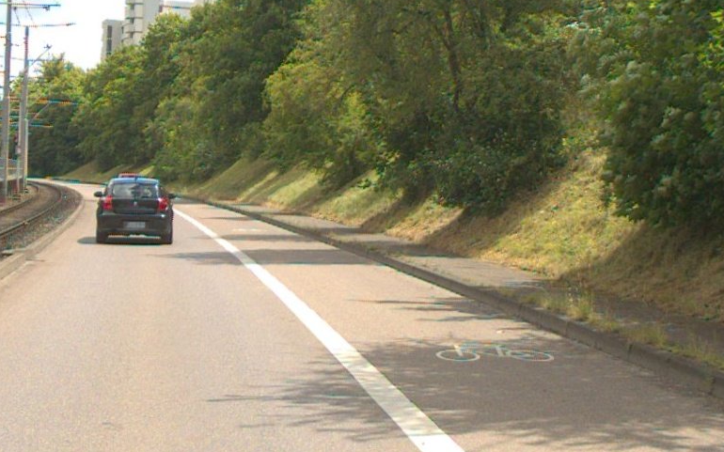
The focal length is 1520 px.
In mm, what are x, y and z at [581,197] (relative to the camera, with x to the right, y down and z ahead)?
(3756, -464, 26646)

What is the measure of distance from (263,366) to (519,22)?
742 inches

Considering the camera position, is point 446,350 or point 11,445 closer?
point 11,445

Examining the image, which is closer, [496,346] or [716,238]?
[496,346]

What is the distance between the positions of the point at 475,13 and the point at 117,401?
22589 mm

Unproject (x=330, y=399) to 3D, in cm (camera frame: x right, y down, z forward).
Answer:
(-23, 116, 1076)

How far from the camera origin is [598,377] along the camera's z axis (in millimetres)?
12248

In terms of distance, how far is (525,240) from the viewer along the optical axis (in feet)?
86.2

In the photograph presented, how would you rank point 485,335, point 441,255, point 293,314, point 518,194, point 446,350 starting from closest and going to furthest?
point 446,350 < point 485,335 < point 293,314 < point 441,255 < point 518,194

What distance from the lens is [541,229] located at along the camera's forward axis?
26.4m

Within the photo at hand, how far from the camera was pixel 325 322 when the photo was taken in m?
16.4

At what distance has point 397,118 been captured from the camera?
38.8 m

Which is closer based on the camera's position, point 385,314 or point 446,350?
point 446,350

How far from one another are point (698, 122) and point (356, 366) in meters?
7.28

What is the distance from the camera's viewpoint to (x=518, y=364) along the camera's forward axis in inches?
514

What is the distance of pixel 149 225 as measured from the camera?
32.6 metres

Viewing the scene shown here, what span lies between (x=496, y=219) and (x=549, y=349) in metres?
15.3

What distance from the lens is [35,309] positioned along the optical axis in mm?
17130

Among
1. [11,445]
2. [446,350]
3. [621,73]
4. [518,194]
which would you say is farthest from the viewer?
[518,194]

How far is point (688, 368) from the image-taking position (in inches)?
475

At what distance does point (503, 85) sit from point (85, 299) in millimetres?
15656

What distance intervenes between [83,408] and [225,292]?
1008 cm

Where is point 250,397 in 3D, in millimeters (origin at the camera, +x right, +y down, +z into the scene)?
(-805, 1178, 10920)
